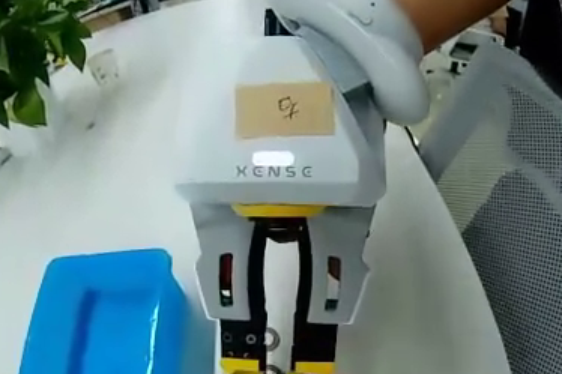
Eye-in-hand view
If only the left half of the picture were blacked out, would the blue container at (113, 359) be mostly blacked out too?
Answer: yes
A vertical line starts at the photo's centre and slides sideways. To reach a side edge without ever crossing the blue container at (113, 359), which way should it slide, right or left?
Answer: right
